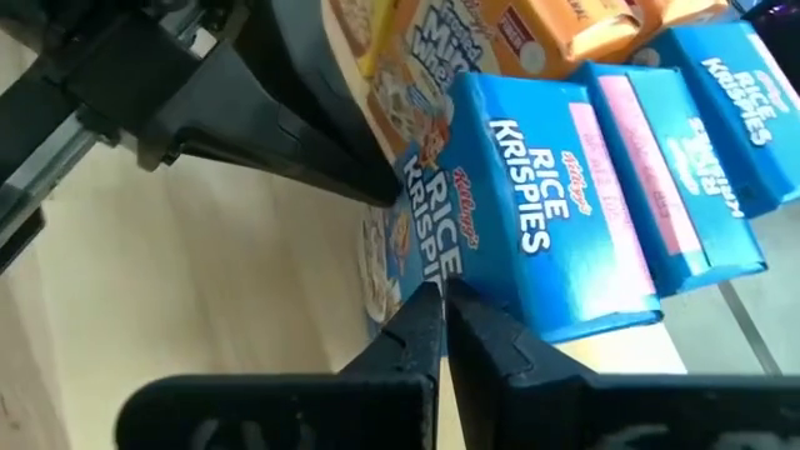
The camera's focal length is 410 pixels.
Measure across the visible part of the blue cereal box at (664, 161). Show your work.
Real size ≈ 7.0 cm
Endpoints: (627, 66), (713, 283)
Size in the image = √((713 − 627)² + (283 − 66)²) = 233 px
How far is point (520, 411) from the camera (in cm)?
5.3
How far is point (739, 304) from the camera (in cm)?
145.8
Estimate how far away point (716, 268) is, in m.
0.110
